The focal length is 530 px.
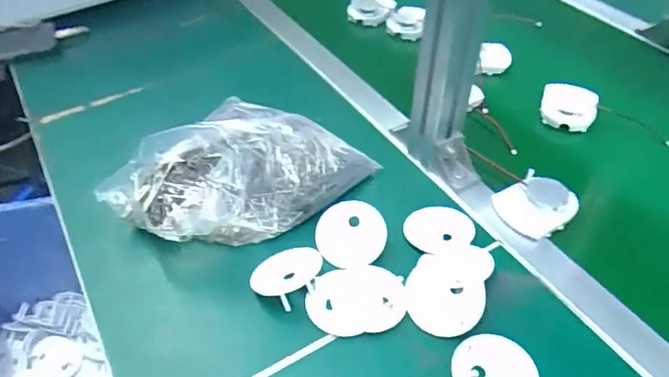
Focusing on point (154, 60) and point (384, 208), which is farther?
point (154, 60)

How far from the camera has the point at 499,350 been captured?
412 millimetres

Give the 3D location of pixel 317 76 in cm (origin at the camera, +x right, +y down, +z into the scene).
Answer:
(-2.2, -14.8, 69.9)

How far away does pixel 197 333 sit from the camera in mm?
443

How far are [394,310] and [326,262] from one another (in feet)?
0.253

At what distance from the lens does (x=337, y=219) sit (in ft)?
1.612

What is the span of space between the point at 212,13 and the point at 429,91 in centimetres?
45.0

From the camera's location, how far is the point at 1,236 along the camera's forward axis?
30.53 inches

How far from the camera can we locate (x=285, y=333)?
1.429ft

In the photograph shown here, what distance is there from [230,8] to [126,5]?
0.166 meters

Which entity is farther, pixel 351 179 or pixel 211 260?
pixel 351 179

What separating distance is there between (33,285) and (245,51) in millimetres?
518

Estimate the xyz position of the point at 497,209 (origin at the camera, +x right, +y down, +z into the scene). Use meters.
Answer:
(0.159, 0.021, 0.513)

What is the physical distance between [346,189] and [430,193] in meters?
0.088

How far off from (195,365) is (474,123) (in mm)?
402

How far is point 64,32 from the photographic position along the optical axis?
75.2 cm

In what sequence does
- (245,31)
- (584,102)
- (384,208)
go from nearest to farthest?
1. (384,208)
2. (584,102)
3. (245,31)

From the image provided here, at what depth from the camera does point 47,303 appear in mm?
889

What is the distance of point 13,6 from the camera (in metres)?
0.894

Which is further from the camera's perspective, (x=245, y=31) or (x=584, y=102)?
(x=245, y=31)

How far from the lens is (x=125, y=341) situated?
436mm

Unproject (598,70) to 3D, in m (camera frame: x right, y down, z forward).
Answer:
(0.309, -0.138, 0.615)

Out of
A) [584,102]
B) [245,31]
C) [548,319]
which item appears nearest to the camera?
[548,319]
